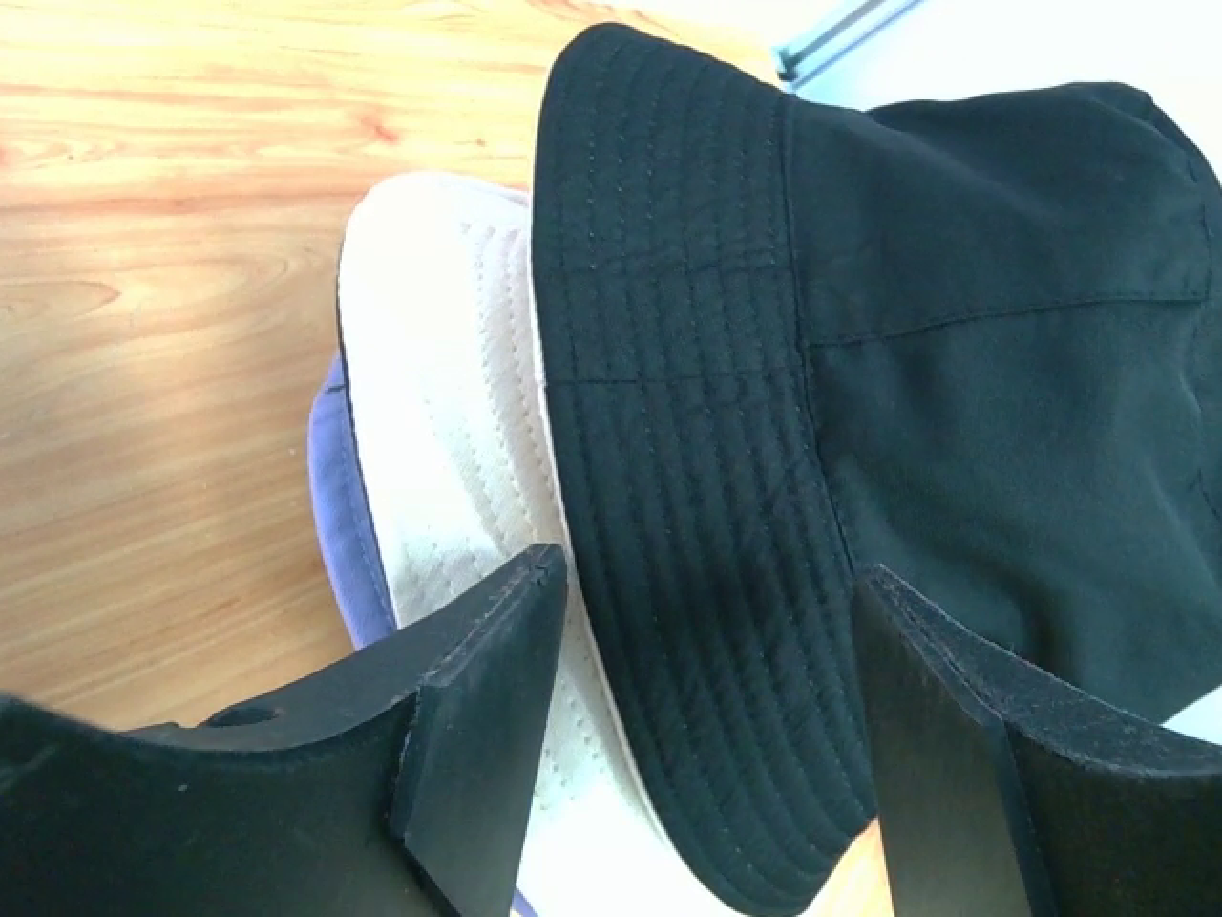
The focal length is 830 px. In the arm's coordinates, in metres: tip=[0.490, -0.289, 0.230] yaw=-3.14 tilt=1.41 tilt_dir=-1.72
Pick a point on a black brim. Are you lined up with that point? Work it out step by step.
Black brim: pixel (715, 572)
Where the gripper would land if lowered straight down: (674, 579)
Offset right in the image ≈ 0.007 m
Offset up in the image ≈ 0.002 m
Image right, in the arm's axes = (cos(yaw), sin(yaw)) = (cos(-3.14), sin(-3.14)) = (-1.000, -0.002)
Image up, in the arm's axes = (-sin(yaw), cos(yaw)) = (0.002, -1.000)
Move = offset right * image right + offset up * image up = 0.007 * (-1.000, -0.002) + 0.002 * (0.002, -1.000) = (-0.007, -0.002) m
Target = tip + move = (0.490, -0.289) + (-0.007, -0.002) = (0.483, -0.291) m
Length of the move = sqrt((-0.007)^2 + (-0.002)^2) = 0.007 m
Lined up (within 0.02 m)? 0.007 < 0.02, so yes
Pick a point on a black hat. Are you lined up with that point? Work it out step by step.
Black hat: pixel (917, 358)
Where the gripper would land if lowered straight down: (674, 579)
Offset right in the image ≈ 0.026 m
Offset up in the image ≈ 0.044 m
Image right, in the arm's axes = (cos(yaw), sin(yaw)) = (cos(-3.14), sin(-3.14)) = (-1.000, -0.002)
Image up, in the arm's axes = (-sin(yaw), cos(yaw)) = (0.002, -1.000)
Move = offset right * image right + offset up * image up = 0.026 * (-1.000, -0.002) + 0.044 * (0.002, -1.000) = (-0.026, -0.044) m
Target = tip + move = (0.490, -0.289) + (-0.026, -0.044) = (0.464, -0.333) m
Length of the move = sqrt((-0.026)^2 + (-0.044)^2) = 0.051 m
Lined up (within 0.02 m)? 0.051 >= 0.02, so no
